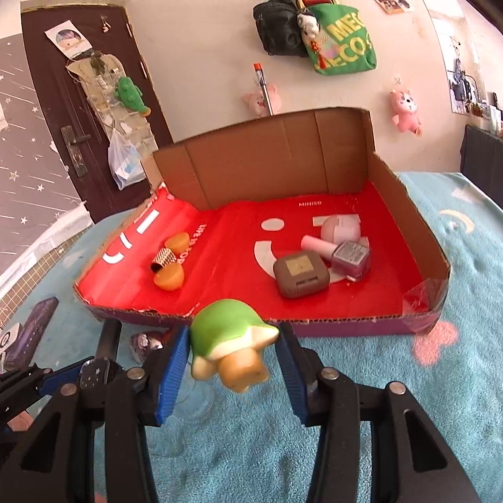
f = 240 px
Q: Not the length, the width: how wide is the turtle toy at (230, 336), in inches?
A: 1.4 in
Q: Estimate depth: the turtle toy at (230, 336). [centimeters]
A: 10.1 cm
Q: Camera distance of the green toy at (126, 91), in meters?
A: 0.867 m
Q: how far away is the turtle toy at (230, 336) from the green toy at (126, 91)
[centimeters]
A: 131.8 cm
